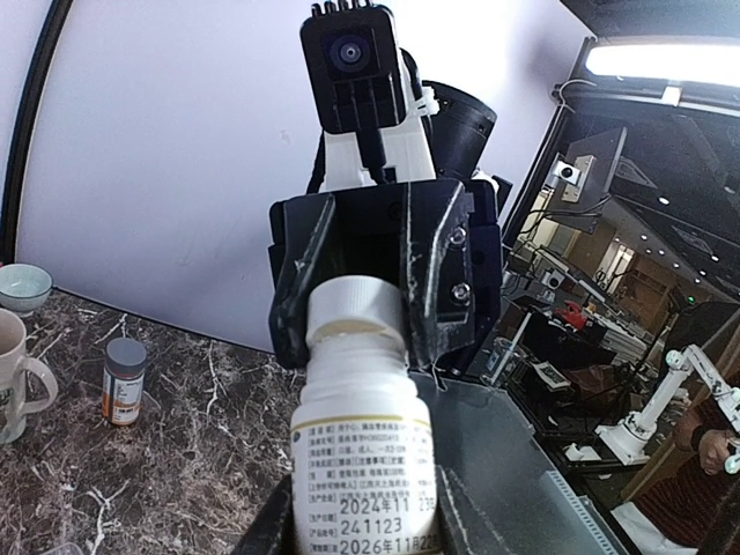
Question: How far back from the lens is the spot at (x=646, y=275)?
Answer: 400.2 cm

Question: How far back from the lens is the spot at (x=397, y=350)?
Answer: 9.5 cm

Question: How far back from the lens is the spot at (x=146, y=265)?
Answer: 69.2 cm

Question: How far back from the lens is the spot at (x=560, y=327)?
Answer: 342.2 cm

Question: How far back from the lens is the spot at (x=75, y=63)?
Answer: 51.4 cm

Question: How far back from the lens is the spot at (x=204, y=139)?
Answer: 63.1 cm

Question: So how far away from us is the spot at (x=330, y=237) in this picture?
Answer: 13.4 cm

